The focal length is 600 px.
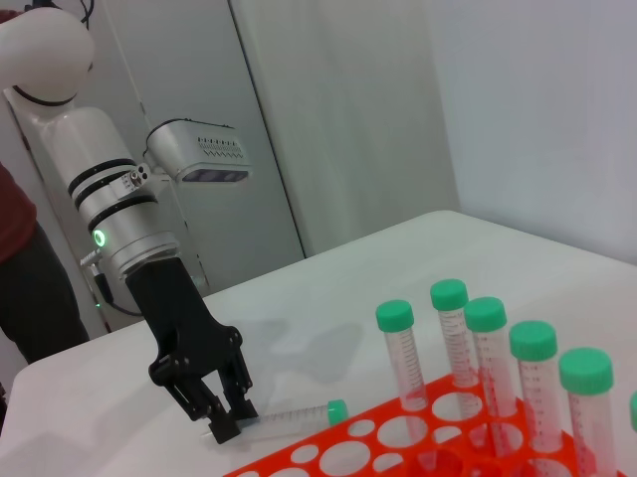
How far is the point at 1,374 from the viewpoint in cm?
211.6

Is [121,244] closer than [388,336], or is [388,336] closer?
[388,336]

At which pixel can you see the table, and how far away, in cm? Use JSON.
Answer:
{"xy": [179, 447], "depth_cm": 50.4}

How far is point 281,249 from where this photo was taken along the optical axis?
7.968 ft

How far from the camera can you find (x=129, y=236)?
0.48 metres

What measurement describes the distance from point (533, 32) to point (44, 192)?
5.924ft

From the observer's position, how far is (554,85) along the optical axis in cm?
63.2

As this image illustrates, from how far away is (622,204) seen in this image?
606 mm

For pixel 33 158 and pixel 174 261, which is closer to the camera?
pixel 174 261

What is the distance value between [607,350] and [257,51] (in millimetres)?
1732

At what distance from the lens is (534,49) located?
2.095 ft

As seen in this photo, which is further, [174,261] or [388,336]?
[174,261]

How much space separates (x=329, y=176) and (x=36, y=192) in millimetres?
990

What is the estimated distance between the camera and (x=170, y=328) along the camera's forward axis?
474mm

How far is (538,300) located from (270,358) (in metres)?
0.27

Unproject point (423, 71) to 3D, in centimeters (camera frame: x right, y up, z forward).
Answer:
(18.5, 31.9, 114.1)

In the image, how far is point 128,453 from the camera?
0.51m

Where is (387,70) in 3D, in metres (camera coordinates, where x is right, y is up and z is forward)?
(0.131, 0.357, 1.269)
